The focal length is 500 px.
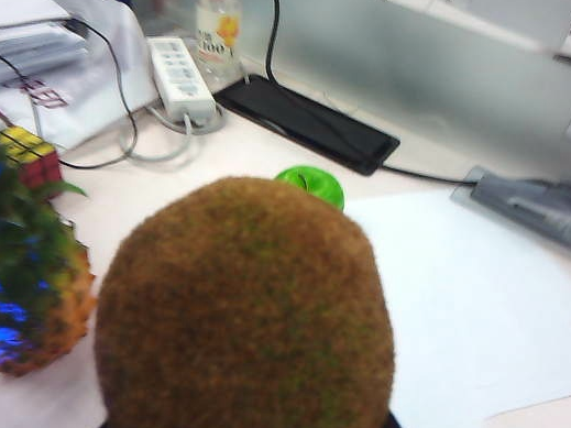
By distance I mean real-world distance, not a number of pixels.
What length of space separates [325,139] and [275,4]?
0.201 metres

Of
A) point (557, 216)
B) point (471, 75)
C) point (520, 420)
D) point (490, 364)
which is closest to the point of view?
point (520, 420)

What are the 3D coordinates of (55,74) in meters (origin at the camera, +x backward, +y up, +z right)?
(-0.637, 0.175, -0.288)

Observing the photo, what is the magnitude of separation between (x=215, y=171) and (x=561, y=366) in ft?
1.355

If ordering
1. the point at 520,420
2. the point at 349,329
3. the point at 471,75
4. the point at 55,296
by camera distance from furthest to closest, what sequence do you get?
the point at 471,75 → the point at 520,420 → the point at 55,296 → the point at 349,329

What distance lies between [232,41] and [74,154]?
0.908 ft

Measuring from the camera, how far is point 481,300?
50.0 cm

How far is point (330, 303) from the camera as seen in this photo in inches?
2.97

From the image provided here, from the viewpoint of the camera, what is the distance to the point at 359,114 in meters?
0.745

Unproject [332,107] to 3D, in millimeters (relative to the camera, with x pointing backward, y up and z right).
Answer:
(-749, 161, 71)

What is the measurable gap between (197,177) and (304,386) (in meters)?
0.529

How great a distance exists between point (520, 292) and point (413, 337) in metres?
0.144

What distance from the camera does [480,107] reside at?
2.148ft

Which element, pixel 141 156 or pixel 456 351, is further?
pixel 141 156

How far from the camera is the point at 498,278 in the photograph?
0.525 meters

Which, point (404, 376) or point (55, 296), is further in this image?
point (404, 376)

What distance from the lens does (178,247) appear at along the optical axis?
81 mm

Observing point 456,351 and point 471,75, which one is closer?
point 456,351

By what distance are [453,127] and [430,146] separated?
0.041m

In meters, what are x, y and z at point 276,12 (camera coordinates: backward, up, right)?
(-0.682, 0.276, -0.012)

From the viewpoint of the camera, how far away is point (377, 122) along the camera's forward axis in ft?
2.416

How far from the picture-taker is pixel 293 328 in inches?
2.88

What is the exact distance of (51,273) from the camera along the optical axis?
34.3 centimetres
